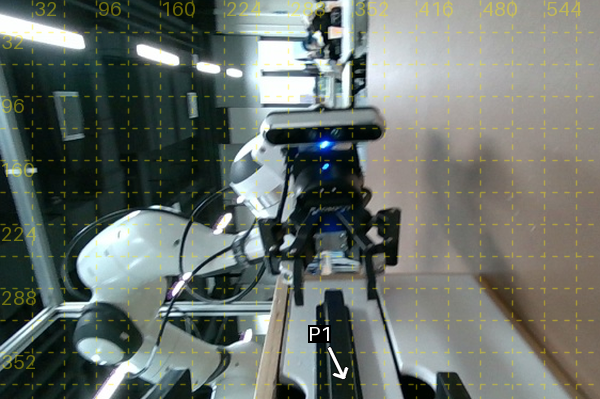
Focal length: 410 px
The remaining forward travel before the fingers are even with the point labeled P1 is 1.9 in.
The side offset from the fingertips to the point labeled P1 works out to 0.4 in right.
